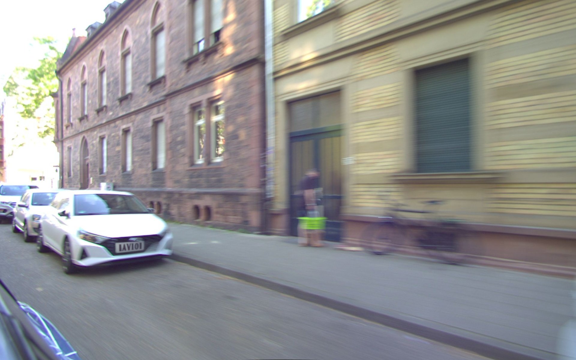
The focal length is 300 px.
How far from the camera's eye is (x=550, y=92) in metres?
4.30

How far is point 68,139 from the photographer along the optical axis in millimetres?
20753

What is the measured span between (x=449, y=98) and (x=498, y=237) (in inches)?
93.9

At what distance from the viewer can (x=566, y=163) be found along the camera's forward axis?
165 inches

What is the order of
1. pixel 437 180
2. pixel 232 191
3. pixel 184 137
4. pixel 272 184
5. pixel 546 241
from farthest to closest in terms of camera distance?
pixel 184 137, pixel 232 191, pixel 272 184, pixel 437 180, pixel 546 241

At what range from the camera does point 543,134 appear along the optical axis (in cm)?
436

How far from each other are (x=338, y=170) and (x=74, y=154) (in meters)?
20.1

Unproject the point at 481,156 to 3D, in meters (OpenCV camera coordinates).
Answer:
(3.30, -0.37, 4.99)

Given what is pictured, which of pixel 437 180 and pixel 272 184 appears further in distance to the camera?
pixel 272 184

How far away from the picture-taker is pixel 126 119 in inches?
564

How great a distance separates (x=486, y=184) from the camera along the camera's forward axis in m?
4.77

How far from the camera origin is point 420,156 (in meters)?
5.61

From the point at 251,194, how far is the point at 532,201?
5.75 metres

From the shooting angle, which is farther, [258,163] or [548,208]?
[258,163]

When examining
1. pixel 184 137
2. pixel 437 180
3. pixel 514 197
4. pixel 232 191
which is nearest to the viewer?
pixel 514 197

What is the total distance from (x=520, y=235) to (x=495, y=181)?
840mm

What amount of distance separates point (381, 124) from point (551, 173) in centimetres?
270

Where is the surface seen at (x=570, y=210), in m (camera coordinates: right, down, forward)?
(3.98, 0.43, 4.15)

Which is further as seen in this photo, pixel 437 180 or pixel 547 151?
pixel 437 180

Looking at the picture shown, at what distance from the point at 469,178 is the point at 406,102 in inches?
68.1

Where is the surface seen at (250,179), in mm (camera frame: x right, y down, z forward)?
(-892, 5, 8107)

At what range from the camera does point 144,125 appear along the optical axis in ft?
42.6

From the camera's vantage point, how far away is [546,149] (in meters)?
4.31
